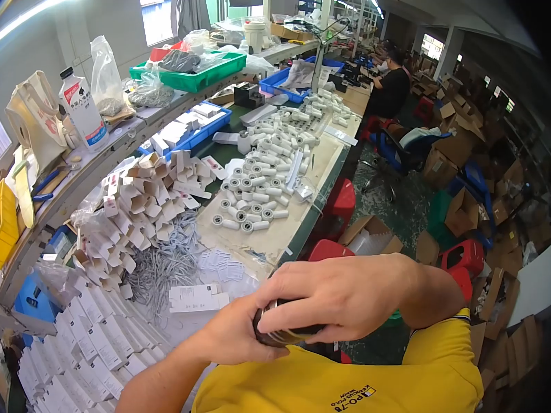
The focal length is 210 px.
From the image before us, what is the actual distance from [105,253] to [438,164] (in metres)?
3.005

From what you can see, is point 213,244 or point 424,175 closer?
point 213,244

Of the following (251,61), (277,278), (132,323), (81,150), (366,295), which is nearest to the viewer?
(366,295)

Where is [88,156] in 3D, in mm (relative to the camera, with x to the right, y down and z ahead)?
(-415, -115, 326)

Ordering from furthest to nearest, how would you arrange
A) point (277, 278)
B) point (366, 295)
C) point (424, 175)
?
1. point (424, 175)
2. point (277, 278)
3. point (366, 295)

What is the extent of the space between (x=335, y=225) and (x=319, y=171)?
75.4 cm

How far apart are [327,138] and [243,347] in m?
1.219

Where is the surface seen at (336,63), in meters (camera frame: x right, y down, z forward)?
(0.723, -1.595, 1.901)

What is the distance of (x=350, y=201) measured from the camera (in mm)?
1317

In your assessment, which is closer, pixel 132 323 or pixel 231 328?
pixel 231 328

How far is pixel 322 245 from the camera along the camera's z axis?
1104mm

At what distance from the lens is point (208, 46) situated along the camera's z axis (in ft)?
1.859

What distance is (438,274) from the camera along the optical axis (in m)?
0.198

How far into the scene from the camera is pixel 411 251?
5.282 feet

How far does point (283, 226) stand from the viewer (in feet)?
2.815

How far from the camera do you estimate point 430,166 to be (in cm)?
203.9

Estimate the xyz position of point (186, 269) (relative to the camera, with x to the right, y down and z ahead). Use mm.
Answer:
(-318, 229, 694)

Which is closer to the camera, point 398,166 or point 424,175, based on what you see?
point 398,166

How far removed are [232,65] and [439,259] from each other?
7.488 feet

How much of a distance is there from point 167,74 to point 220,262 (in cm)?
65.9

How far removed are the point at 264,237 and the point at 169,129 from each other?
80.5cm

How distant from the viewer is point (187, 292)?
2.006ft

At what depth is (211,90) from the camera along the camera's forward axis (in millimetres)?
566
